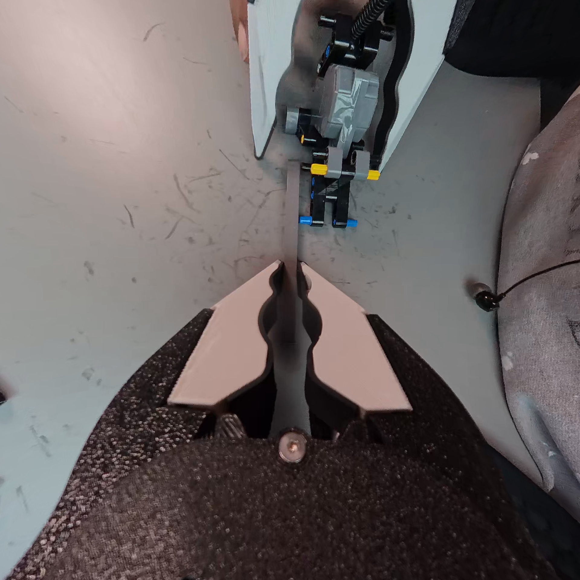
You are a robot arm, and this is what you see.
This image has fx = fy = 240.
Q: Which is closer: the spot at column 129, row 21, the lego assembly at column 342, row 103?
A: lego assembly at column 342, row 103
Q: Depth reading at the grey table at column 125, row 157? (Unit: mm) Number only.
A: 145
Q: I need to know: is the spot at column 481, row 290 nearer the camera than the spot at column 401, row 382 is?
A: nope
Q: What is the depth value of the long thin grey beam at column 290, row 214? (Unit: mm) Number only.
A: 158
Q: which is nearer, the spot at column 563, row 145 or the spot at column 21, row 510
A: spot at column 21, row 510
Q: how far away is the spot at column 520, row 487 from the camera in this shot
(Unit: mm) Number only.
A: 148
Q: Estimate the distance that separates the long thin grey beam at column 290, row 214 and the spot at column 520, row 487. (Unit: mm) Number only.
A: 220
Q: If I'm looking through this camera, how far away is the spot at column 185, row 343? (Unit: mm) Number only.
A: 81
